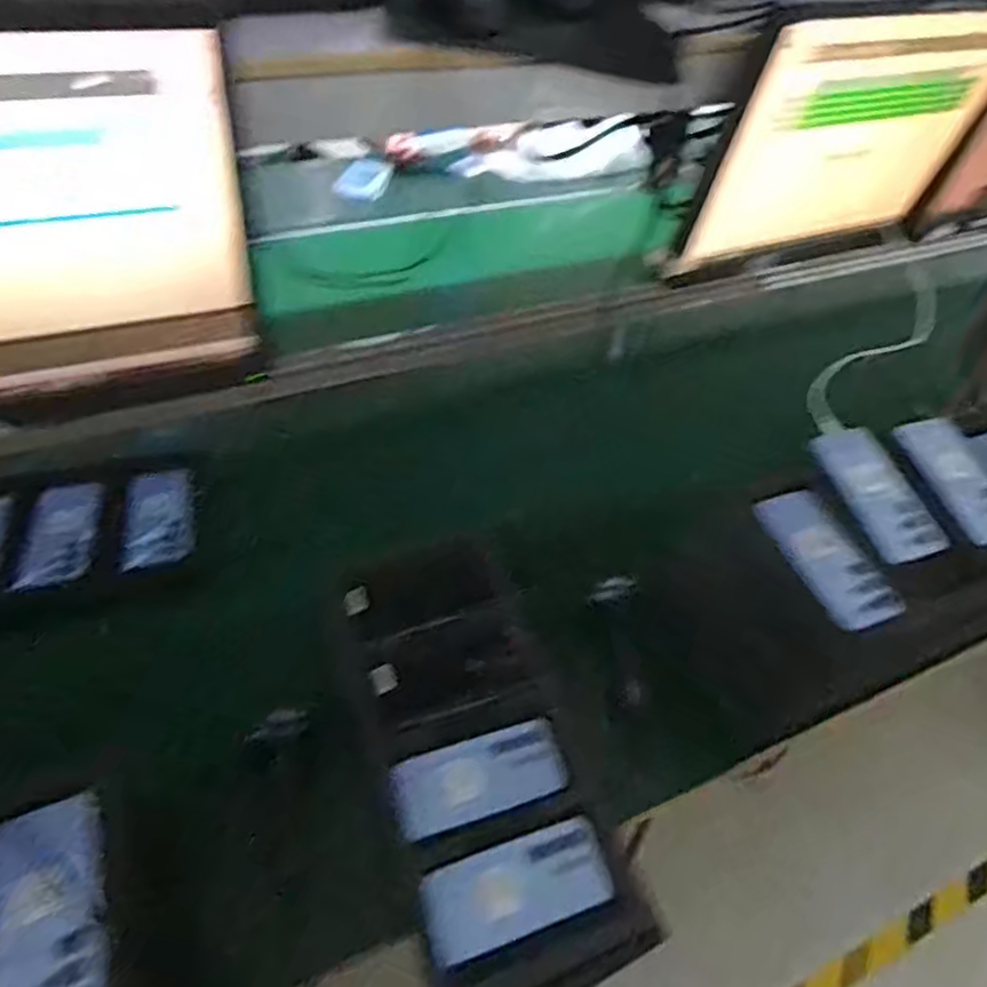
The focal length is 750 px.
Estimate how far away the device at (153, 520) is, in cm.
107.7
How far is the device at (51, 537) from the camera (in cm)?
101.7
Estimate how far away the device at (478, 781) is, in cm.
79.2
